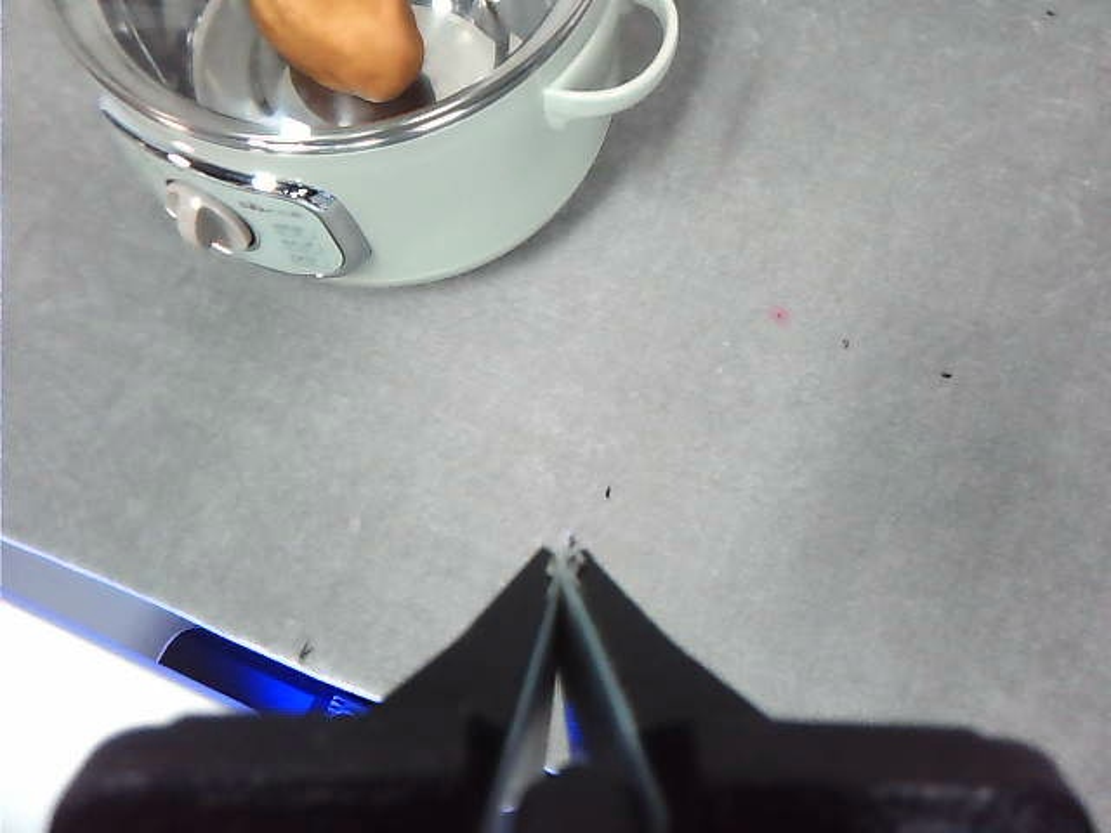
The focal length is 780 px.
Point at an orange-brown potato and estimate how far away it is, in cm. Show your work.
Pixel: (360, 47)
Opposite edges: (278, 51), (422, 51)
Span in the image = 422 - 278 = 144 px
Real span ~ 6.7 cm
Depth = focal length * real span / span in the image = 780 * 6.7 / 144 = 36.3 cm
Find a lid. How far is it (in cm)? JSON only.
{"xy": [186, 61], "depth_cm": 39.0}
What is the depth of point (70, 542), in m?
0.384
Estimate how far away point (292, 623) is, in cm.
37.5
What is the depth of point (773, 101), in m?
0.452
